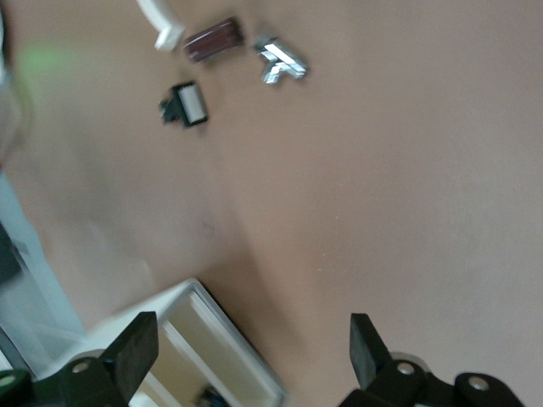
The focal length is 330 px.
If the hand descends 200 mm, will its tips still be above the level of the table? Yes.
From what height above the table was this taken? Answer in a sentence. It's 345 mm up.
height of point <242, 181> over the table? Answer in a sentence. It's 0 mm up.
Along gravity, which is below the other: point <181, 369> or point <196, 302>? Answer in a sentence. It's point <196, 302>.
